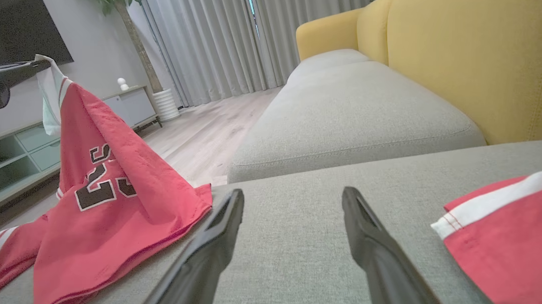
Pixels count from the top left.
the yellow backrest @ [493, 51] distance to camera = 43.8 cm
